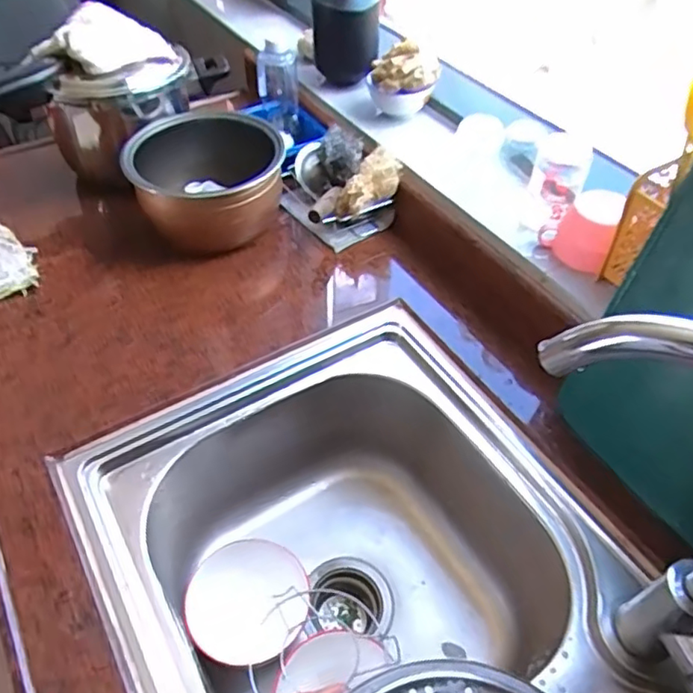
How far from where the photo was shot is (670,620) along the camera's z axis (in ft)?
1.421

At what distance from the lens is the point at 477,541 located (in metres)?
0.726

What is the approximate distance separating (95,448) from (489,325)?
0.454 metres

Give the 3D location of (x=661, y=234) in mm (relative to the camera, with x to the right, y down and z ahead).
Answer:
(251, -89, 472)

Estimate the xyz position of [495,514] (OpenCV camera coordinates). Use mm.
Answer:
(180, 203, 713)

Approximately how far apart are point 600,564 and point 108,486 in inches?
18.92

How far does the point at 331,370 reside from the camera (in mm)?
694

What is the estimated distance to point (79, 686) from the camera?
45.2 cm

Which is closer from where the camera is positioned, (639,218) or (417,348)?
(639,218)

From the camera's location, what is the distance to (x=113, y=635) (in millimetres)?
485

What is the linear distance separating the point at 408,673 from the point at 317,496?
328mm

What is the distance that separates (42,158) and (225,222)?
1.358 ft

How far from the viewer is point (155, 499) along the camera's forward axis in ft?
2.042

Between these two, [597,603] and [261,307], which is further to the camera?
[261,307]

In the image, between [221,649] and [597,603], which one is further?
[221,649]

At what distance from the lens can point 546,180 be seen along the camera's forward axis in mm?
679

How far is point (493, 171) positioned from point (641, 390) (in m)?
0.353

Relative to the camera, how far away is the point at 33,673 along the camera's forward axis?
458 mm

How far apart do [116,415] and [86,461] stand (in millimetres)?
54

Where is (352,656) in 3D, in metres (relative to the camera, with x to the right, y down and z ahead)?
(0.007, 0.317, 0.606)

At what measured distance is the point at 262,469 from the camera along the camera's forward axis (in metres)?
0.721

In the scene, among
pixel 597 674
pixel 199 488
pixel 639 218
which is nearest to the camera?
pixel 597 674

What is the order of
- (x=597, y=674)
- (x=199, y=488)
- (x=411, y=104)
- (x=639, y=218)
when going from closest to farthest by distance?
1. (x=597, y=674)
2. (x=639, y=218)
3. (x=199, y=488)
4. (x=411, y=104)
